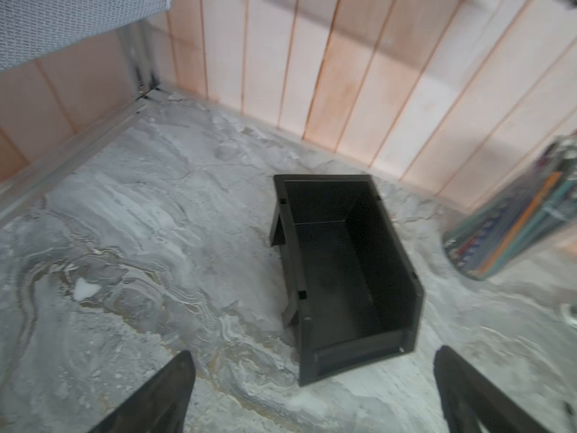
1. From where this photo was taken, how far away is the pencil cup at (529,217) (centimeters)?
26.9 cm.
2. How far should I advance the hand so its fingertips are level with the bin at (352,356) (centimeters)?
8.4 cm.
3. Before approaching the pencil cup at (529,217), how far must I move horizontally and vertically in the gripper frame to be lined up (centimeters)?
24.1 cm right / 3.0 cm down.
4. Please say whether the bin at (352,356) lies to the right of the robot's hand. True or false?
True.
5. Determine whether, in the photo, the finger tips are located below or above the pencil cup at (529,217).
Below.
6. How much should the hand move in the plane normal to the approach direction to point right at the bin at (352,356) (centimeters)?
3.6 cm right / 11.4 cm down.
